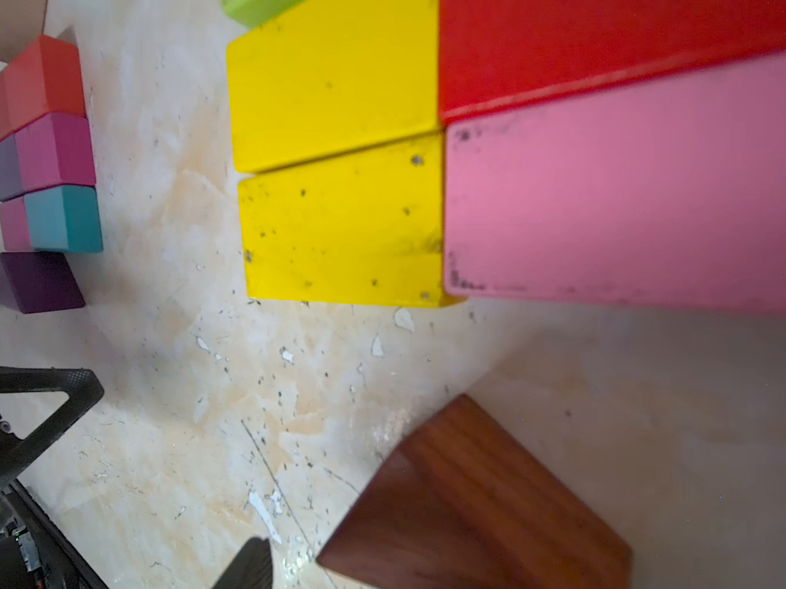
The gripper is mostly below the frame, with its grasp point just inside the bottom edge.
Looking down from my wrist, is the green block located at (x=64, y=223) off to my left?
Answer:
Yep.
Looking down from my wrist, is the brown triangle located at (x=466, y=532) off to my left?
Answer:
Nope.
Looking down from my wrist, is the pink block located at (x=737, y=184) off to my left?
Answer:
Nope.
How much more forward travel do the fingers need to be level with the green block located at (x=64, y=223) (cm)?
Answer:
12.6 cm.
